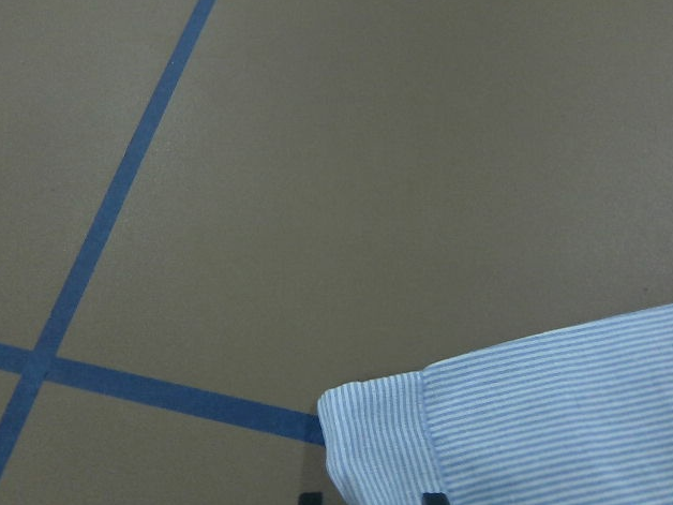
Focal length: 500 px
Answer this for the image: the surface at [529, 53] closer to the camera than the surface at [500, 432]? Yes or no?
No
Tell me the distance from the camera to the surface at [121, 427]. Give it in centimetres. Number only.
18.9
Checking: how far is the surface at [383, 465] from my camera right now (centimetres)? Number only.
17.2
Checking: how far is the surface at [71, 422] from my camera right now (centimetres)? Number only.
19.0
